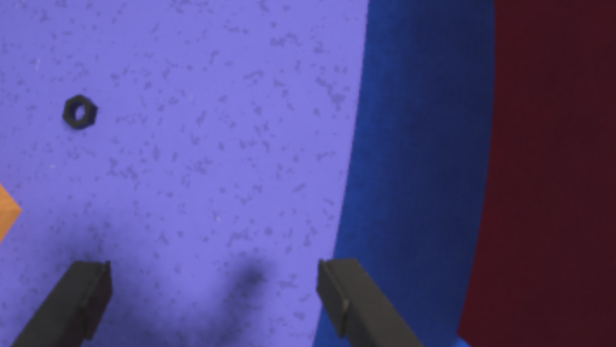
Estimate depth: the nut at pixel 73,109. Use inches. Roughly is fine. Spell it out.
=> Nine inches.
Distance, pixel 249,171 to the nut at pixel 73,109 (inches)? Roughly is fine. Spell it out.
=> Five inches.
please estimate depth for pixel 452,249
Use inches. Roughly is fine. Spell it out.
=> Thirty-four inches.
Tell me the distance between the camera and pixel 596,185. Use inches. Roughly is fine. Spell it out.
=> Nineteen inches.
distance camera pixel 228,148
Use inches. Roughly is fine. Spell it out.
=> Ten inches.
Which is the more distant of pixel 511,59 and pixel 249,66?
=> Pixel 511,59.
What depth would a depth sensor at the camera report for pixel 32,169 (inches)? Roughly is fine. Spell it out.
=> Ten inches.
Does pixel 249,171 fall at a range of less than 20 inches from the camera? (Y/N)
=> Y.
